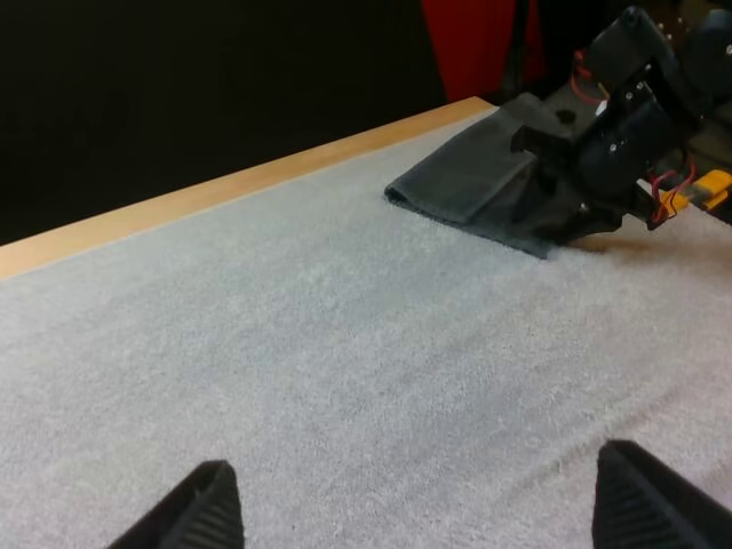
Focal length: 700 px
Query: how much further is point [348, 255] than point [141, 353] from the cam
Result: I'd say 3.5 inches.
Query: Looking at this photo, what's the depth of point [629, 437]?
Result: Its depth is about 18.5 inches.
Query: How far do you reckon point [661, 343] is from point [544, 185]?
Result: That's roughly 6.5 inches.
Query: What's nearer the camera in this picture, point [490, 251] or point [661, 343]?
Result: The nearer one is point [661, 343].
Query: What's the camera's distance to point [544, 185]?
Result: Estimated at 23.7 inches.
